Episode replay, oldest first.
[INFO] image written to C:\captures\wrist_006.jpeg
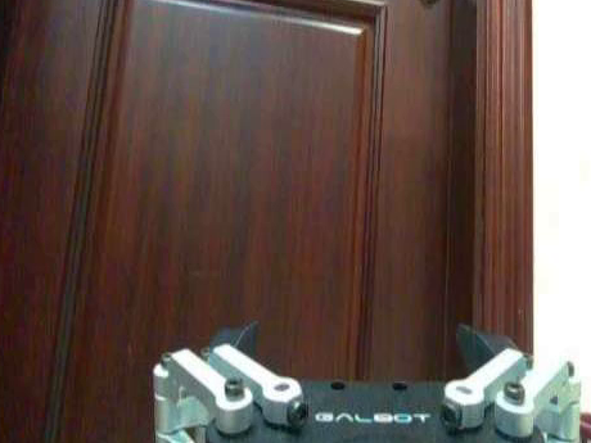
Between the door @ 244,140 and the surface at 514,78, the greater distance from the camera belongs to the door @ 244,140.
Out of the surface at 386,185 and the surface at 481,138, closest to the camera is the surface at 481,138.
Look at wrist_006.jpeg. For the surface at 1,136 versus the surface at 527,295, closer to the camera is the surface at 527,295.
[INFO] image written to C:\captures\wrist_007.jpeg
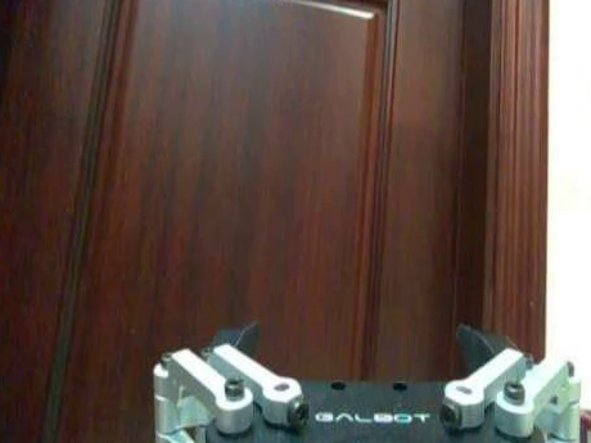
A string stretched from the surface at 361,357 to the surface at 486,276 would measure 0.197 meters.
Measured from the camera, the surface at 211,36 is 0.646 meters away.
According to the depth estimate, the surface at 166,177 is 0.626 meters from the camera.
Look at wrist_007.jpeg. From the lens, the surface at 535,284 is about 0.500 meters away.
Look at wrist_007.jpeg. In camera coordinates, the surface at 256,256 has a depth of 0.619 meters.
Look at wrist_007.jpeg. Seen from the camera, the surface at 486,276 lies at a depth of 0.528 meters.
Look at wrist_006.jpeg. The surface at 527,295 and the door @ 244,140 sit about 0.435 meters from each other.
